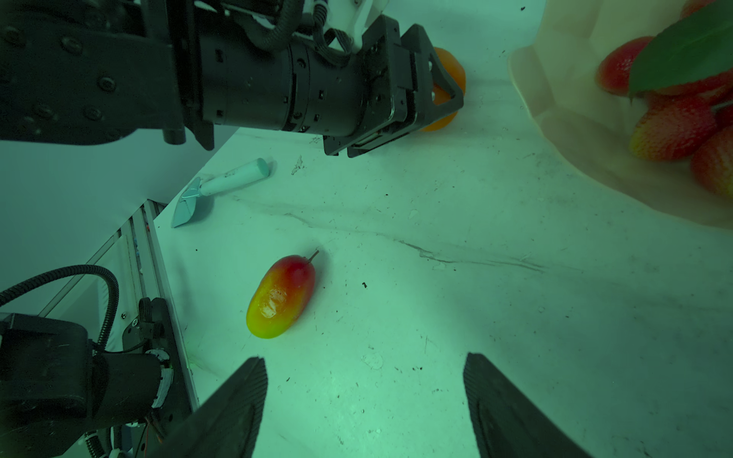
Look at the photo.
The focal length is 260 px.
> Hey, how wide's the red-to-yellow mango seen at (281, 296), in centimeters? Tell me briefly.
Best guess: 4.6 cm.
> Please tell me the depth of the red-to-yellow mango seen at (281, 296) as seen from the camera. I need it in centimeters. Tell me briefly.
Somewhere near 23.1 cm.
